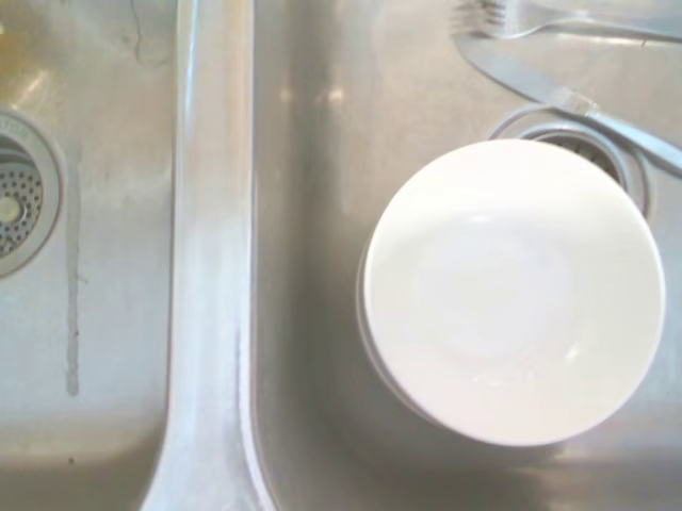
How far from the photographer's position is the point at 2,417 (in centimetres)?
40.1

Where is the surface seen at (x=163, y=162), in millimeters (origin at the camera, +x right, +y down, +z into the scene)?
(-120, -63, 414)

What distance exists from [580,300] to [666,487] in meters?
0.16

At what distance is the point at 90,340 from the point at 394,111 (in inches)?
9.55

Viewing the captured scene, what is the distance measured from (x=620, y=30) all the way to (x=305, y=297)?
0.869ft

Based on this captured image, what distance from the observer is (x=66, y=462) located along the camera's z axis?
39.6 cm

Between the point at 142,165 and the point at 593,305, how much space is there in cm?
28.4

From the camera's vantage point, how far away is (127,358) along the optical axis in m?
0.41

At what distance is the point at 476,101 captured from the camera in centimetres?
41.3

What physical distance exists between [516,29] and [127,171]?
0.27m

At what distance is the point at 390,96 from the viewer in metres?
0.41

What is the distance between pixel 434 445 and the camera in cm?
39.8

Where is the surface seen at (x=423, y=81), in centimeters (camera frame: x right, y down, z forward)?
(4.8, -11.5, 41.5)

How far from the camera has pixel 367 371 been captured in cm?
40.2

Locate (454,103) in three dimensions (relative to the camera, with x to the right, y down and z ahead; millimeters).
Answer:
(67, -100, 414)

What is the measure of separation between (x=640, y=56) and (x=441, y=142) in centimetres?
14.0

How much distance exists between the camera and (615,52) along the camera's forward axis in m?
0.41

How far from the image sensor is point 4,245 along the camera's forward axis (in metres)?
0.42
